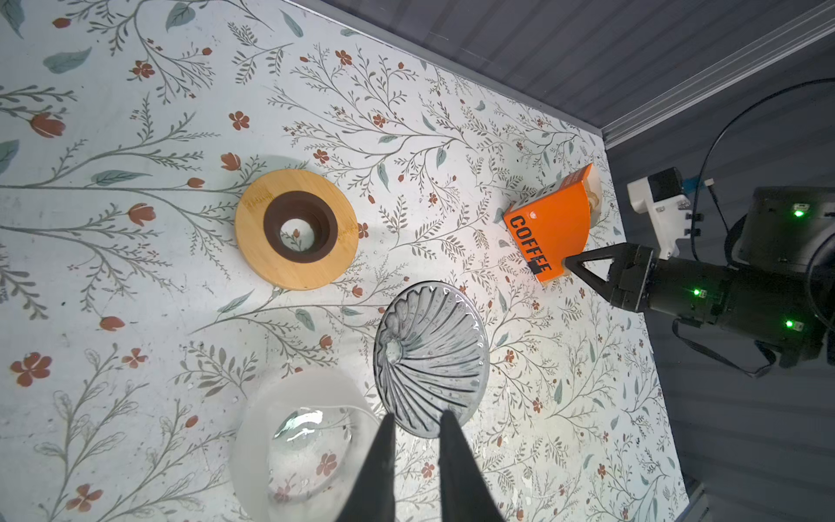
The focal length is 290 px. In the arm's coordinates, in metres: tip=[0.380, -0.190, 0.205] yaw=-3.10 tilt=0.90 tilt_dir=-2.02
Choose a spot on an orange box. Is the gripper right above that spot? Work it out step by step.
Orange box: pixel (549, 222)
Going straight down, the gripper lands at: (300, 387)
Gap right in the image ≈ 0.281 m
Gap up in the image ≈ 0.179 m
Image right, in the arm's axes = (cos(yaw), sin(yaw)) = (cos(-3.10), sin(-3.10)) = (-0.999, -0.042)
Image up, in the arm's axes = (-sin(yaw), cos(yaw)) = (0.042, -0.999)
Move = gap right × image right + gap up × image up = 0.281 × (-0.999, -0.042) + 0.179 × (0.042, -0.999) = (-0.273, -0.191) m
New position = tip + move = (0.380, -0.190) + (-0.273, -0.191) = (0.107, -0.381) m
Distance to move = √((-0.273)² + (-0.191)²) = 0.333 m
Lined up (within 0.02 m)? 0.333 ≥ 0.02, so no
